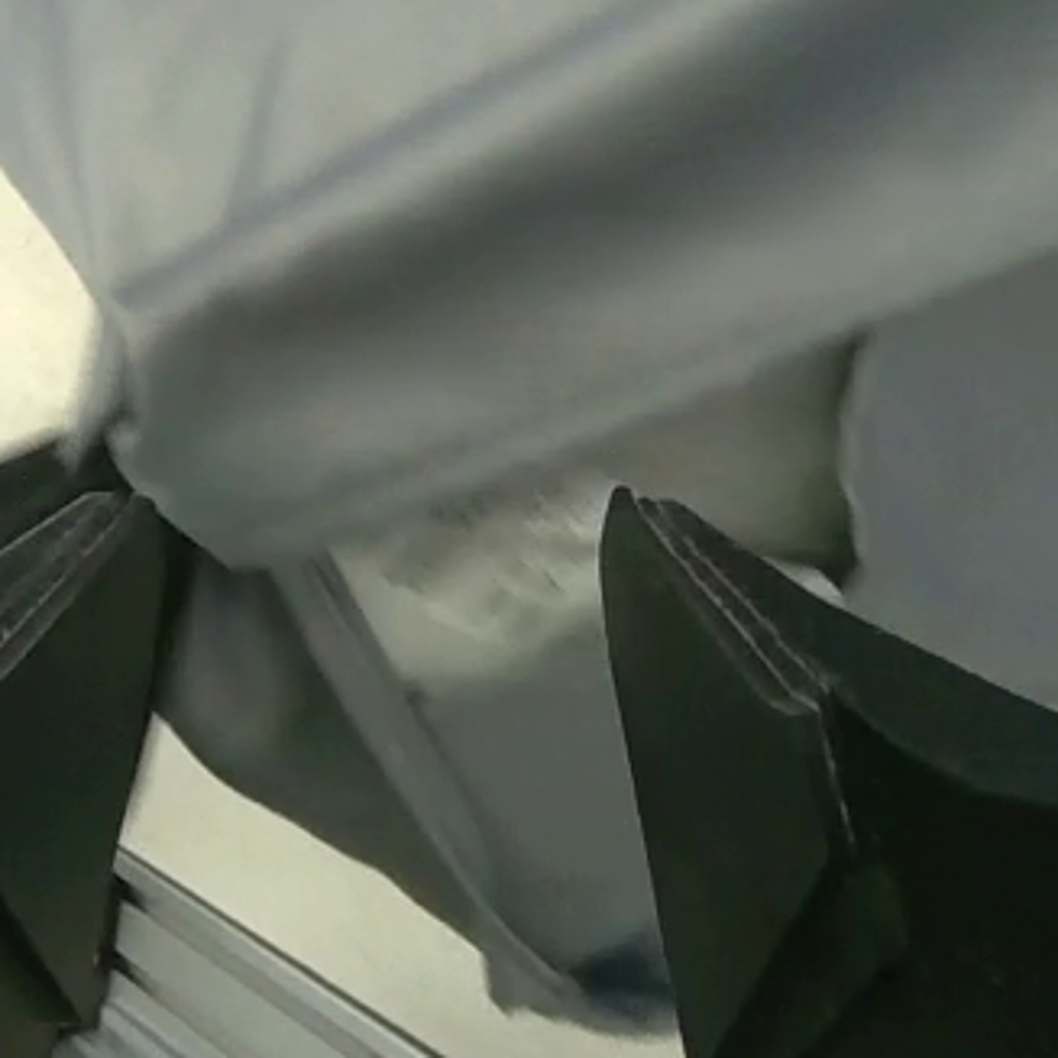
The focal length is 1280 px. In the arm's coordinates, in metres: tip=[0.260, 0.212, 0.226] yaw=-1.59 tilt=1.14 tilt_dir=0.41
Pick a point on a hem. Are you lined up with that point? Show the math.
Hem: at (418, 383)
Going straight down, the gripper lands at: (973, 489)
Gap right in the image ≈ -0.021 m
Gap up in the image ≈ 0.018 m
Image right, in the arm's axes = (cos(yaw), sin(yaw)) = (cos(-1.59), sin(-1.59)) = (-0.019, -1.000)
Image up, in the arm's axes = (-sin(yaw), cos(yaw)) = (1.000, -0.019)
Move = gap right × image right + gap up × image up = -0.021 × (-0.019, -1.000) + 0.018 × (1.000, -0.019) = (0.018, 0.021) m
New position = tip + move = (0.260, 0.212) + (0.018, 0.021) = (0.278, 0.233) m
Length of the move = √(0.018² + 0.021²) = 0.028 m
Lined up (within 0.02 m)? 0.028 ≥ 0.02, so no
